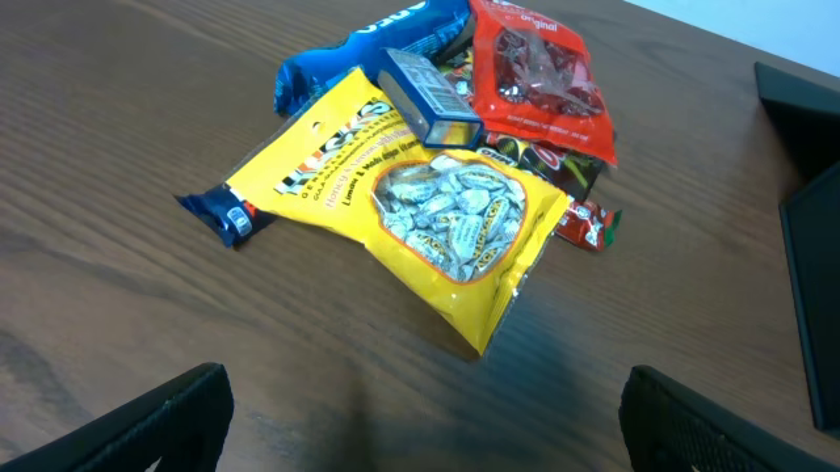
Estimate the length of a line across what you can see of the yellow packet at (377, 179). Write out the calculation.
Actual span: about 15.4 cm
Edges: (293, 125), (524, 274)
Apparent span = sqrt((524 - 293)^2 + (274 - 125)^2) = 275 px
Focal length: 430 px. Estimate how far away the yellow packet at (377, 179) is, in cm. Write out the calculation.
Distance from the camera = focal length * actual span / apparent span = 430 * 15.4 / 275 = 24.1 cm
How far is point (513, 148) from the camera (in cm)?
27.2
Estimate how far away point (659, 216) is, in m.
0.298
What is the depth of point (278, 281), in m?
0.220
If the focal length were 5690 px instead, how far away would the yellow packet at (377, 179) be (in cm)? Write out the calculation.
Distance from the camera = focal length * actual span / apparent span = 5690 * 15.4 / 275 = 318.6 cm
